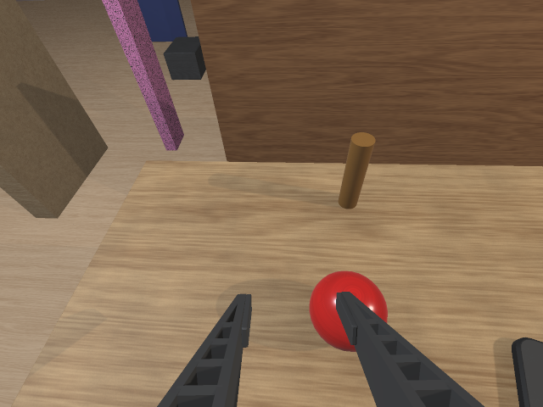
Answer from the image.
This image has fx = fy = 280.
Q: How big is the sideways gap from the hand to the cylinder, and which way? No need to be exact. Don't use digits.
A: right: six centimetres
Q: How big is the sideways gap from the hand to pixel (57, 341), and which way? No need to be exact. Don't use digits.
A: left: seventeen centimetres
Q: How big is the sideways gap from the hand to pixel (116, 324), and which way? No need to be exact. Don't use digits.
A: left: thirteen centimetres
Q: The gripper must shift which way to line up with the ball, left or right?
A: right
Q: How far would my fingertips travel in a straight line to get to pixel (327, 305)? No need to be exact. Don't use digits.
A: six centimetres
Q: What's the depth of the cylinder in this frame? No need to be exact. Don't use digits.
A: twenty-three centimetres
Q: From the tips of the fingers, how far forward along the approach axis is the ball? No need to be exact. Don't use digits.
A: four centimetres
